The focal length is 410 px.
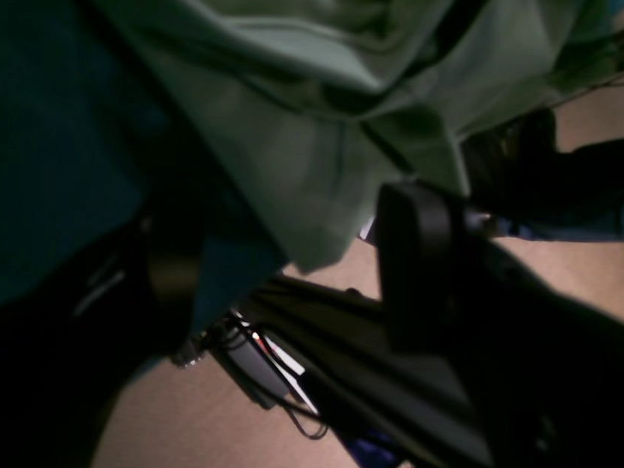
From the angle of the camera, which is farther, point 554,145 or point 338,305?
point 554,145

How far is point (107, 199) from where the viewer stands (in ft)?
0.49

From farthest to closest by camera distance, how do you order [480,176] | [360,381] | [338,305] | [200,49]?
[480,176]
[338,305]
[360,381]
[200,49]

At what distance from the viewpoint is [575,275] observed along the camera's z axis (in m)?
1.26

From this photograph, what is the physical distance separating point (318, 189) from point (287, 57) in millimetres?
53

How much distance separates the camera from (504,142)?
1210 millimetres

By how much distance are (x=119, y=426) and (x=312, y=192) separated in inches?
34.49

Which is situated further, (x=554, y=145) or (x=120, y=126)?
(x=554, y=145)

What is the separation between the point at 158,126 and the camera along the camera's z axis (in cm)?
15.4

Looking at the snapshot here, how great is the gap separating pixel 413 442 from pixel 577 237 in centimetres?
93.0

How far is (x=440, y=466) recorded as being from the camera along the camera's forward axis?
17.2 cm

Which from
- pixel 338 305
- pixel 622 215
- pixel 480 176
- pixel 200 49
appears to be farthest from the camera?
pixel 480 176

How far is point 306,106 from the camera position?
0.514 ft

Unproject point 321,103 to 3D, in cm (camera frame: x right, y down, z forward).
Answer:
(0.3, -4.9, 15.5)

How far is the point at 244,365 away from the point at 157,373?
0.611ft

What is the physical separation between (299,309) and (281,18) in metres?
0.22

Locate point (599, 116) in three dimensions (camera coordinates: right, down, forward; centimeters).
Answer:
(92.0, -37.7, 132.0)

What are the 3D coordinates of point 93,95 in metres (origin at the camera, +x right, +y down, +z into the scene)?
(-0.080, -0.050, 0.147)

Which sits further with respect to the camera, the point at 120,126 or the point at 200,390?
the point at 200,390

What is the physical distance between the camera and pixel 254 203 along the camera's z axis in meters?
0.16

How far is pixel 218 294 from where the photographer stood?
0.16 metres

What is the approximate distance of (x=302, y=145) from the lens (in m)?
0.17

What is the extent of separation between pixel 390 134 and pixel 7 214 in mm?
147
